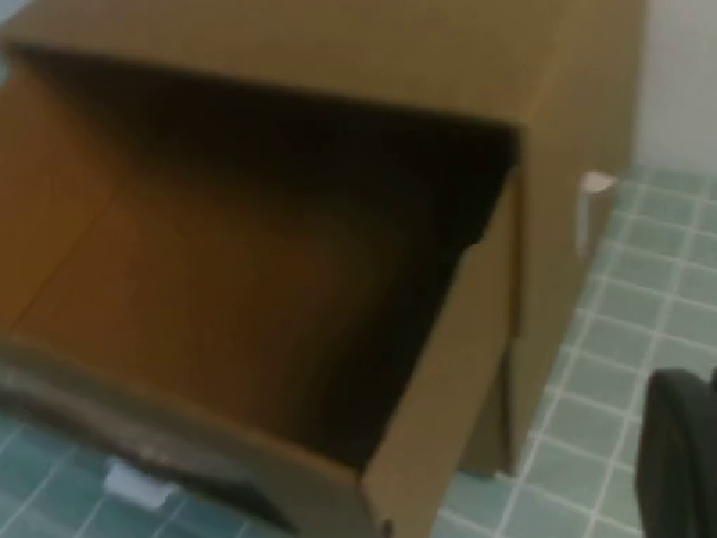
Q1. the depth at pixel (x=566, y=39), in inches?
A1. 14.9 inches.

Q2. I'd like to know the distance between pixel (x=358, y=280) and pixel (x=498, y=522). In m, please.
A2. 0.174 meters.

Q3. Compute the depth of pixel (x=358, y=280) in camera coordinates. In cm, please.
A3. 49.9 centimeters.

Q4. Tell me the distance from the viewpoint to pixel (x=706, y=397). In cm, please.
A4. 10.1 centimeters.

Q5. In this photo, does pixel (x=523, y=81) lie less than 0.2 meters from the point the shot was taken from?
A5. No.

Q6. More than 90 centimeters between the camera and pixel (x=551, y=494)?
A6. No.

